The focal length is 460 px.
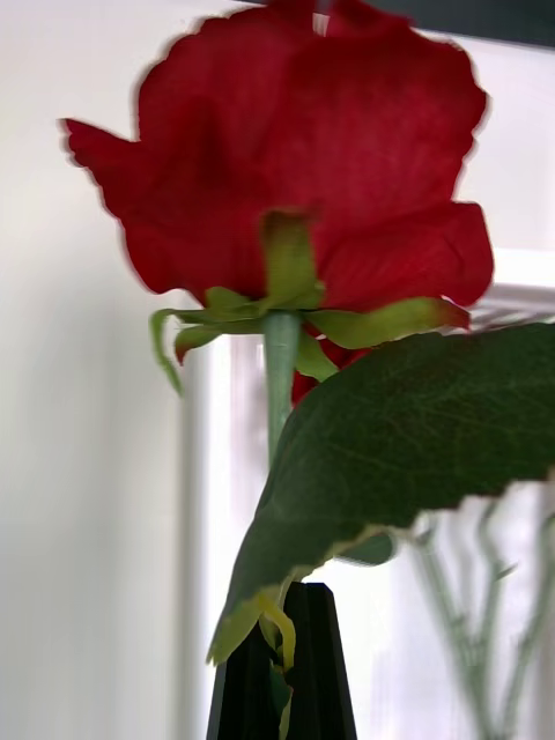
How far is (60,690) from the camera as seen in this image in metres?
0.26

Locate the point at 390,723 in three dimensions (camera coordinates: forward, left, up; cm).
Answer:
(30.1, -7.9, -23.6)

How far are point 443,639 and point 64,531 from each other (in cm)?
25.9

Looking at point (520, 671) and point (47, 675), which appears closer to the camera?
point (47, 675)

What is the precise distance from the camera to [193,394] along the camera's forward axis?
275 mm

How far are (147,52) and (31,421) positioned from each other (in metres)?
0.23

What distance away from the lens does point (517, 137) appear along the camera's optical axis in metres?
0.33

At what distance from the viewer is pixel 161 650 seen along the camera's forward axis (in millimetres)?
272

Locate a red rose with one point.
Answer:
(312, 174)

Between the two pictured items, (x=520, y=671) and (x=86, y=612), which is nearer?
(x=86, y=612)

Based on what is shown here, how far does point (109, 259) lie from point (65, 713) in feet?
0.87

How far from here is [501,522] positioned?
0.32m

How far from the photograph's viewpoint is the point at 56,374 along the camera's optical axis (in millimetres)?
257

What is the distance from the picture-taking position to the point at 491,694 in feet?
1.04

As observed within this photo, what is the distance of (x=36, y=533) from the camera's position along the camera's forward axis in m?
0.26

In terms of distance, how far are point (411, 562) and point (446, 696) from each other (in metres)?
0.10

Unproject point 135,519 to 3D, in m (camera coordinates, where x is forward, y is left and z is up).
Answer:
(0.268, 0.080, -0.088)
